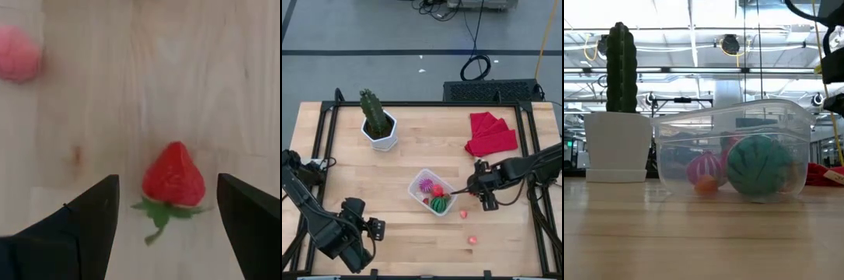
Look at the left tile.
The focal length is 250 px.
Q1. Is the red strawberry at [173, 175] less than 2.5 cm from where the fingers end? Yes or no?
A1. yes

